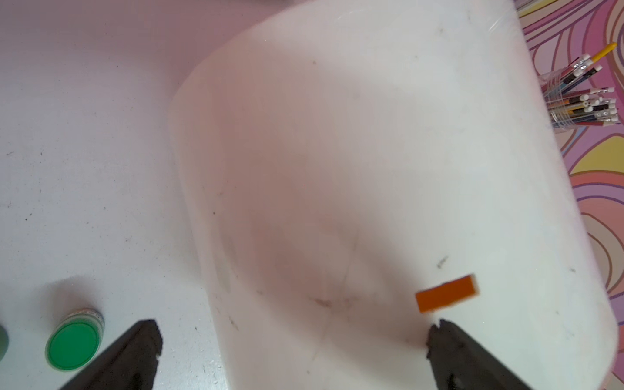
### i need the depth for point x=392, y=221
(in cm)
About 11.0 cm.

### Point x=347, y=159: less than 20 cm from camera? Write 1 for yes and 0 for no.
1

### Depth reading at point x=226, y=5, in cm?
About 32.2 cm.

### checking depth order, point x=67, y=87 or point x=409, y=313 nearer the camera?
Point x=409, y=313.

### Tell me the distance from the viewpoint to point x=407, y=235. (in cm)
About 11.0 cm.

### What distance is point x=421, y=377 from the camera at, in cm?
About 11.1 cm.

